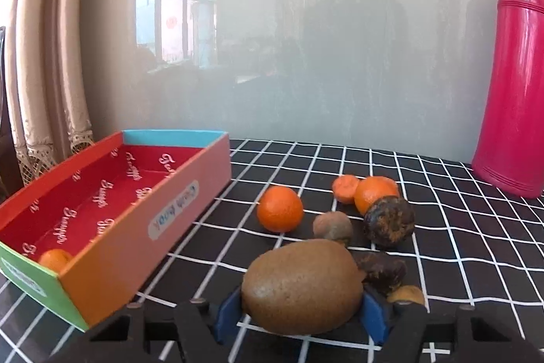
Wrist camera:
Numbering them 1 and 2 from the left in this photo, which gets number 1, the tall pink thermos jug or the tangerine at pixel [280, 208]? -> the tangerine
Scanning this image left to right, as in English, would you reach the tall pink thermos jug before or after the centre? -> after
